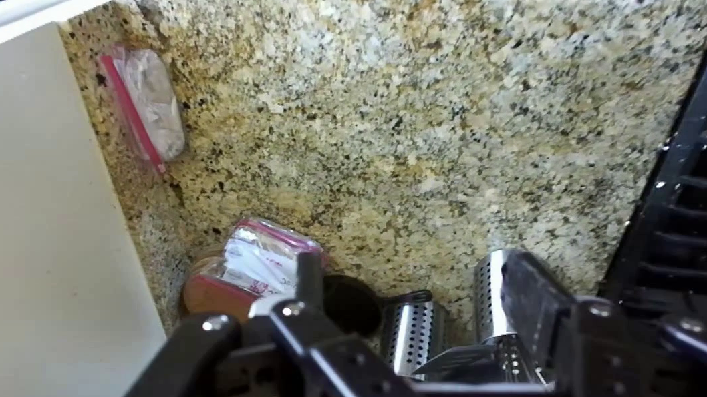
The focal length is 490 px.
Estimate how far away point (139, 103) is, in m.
0.711
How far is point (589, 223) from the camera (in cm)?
71.8
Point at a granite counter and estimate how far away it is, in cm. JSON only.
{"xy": [397, 146], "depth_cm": 71.3}
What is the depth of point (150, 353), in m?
0.942
